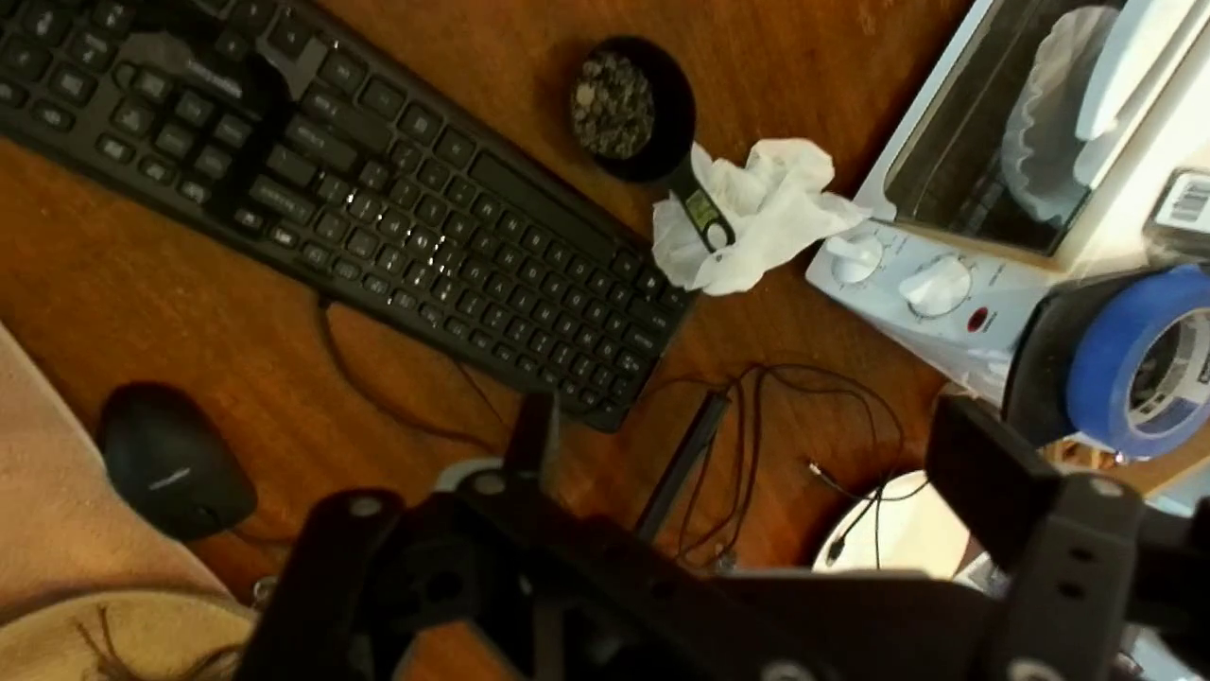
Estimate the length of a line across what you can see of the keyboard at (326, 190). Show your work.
Actual size ≈ 13.2 cm
Endpoints: (285, 273), (391, 61)
Size in pixels = √((391 - 285)² + (273 - 61)²) = 237 px
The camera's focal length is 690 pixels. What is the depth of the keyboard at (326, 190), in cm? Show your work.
Distance = focal length × actual size / size in pixels = 690 × 13.2 / 237 = 38.4 cm
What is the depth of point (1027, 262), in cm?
40.6
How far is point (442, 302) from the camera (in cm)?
43.0
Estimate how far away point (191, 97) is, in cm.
34.4
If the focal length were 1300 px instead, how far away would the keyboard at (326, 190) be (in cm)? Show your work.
Distance = focal length × actual size / size in pixels = 1300 × 13.2 / 237 = 72.4 cm
